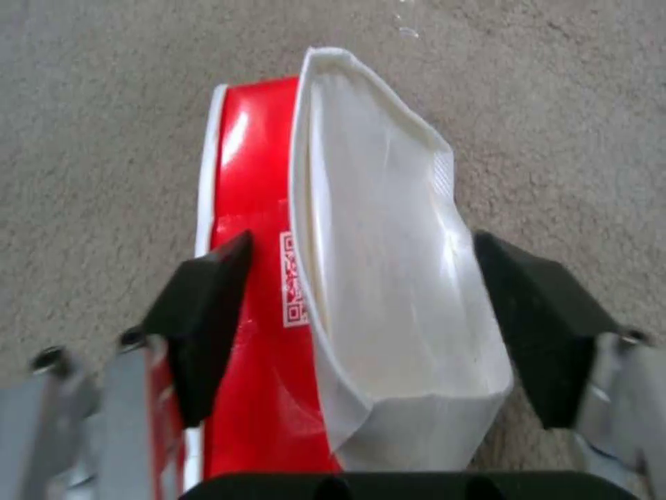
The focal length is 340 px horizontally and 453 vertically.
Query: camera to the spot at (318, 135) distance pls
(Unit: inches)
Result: 5.2 inches.
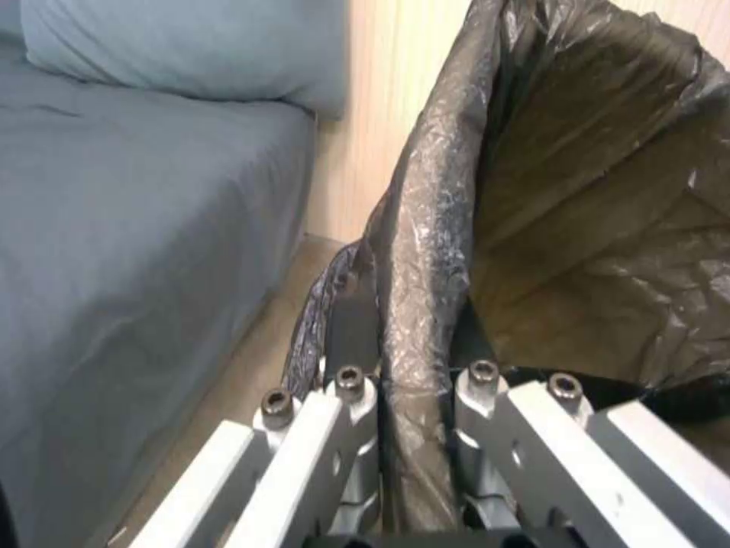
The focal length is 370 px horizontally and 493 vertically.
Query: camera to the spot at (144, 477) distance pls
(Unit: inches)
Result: 16.5 inches.
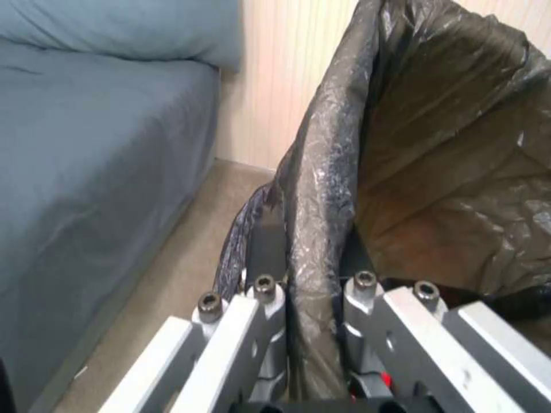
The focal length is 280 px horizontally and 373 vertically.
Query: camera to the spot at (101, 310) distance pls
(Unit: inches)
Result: 17.8 inches.
